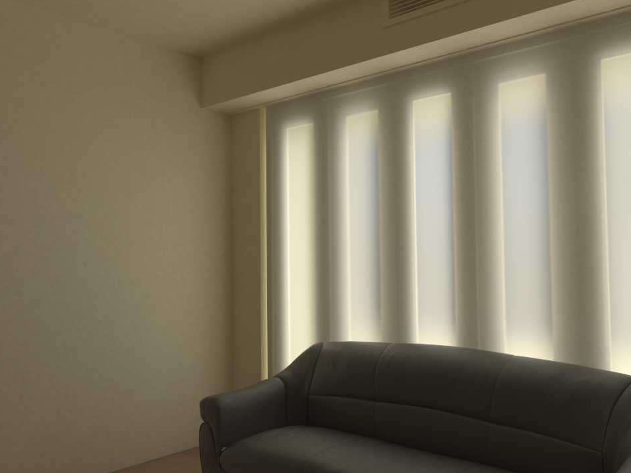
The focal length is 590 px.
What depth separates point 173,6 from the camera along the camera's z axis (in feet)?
12.1

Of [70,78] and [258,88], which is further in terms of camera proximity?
[258,88]

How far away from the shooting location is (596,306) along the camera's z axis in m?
2.90

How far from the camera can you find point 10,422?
3.49m

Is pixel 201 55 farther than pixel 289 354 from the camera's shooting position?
Yes

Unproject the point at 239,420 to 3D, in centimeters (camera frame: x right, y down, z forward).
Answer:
(-43, 103, 331)

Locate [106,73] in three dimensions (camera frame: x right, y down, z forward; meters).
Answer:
(-1.43, -1.12, 4.02)

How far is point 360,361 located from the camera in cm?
338

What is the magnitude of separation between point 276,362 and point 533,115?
2493 mm

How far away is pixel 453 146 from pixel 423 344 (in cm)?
116

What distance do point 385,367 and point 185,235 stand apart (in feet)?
6.48

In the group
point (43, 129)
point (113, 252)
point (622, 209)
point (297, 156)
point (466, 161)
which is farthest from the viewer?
point (297, 156)

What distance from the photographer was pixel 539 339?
3.08 meters

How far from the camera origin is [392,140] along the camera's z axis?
12.2 feet

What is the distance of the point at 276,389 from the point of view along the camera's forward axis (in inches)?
140

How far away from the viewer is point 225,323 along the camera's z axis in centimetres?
472

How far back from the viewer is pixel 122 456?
4.02m

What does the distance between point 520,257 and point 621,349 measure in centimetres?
66

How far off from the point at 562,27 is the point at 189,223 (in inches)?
112

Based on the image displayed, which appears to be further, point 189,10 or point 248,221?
point 248,221

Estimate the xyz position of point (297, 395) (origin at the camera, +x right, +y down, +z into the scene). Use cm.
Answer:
(-11, 98, 361)

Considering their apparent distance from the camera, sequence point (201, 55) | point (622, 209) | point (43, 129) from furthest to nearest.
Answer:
point (201, 55) > point (43, 129) > point (622, 209)

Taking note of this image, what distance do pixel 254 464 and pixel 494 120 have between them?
2251 millimetres
